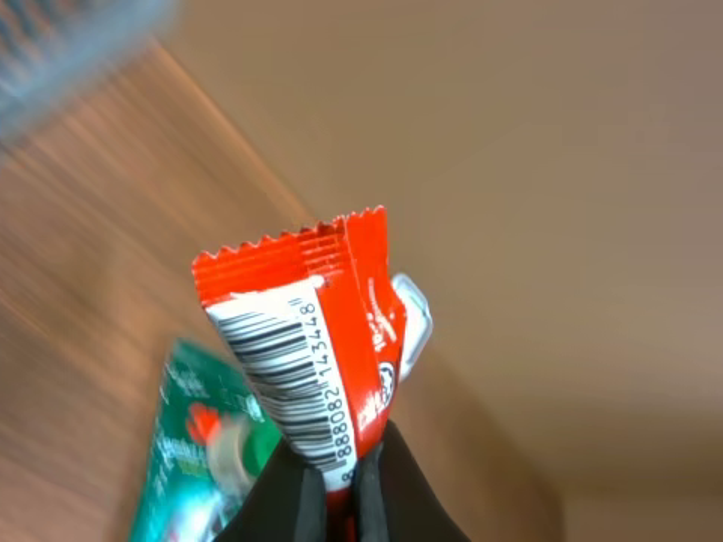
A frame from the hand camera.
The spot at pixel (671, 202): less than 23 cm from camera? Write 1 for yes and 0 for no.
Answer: 0
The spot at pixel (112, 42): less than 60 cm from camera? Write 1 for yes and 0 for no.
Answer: 1
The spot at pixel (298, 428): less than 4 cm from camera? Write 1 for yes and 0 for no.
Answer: 0
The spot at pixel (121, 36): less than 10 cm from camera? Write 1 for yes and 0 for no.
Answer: 0
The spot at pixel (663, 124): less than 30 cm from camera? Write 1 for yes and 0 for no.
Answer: 0
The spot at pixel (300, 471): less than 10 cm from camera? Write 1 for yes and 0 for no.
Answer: 1
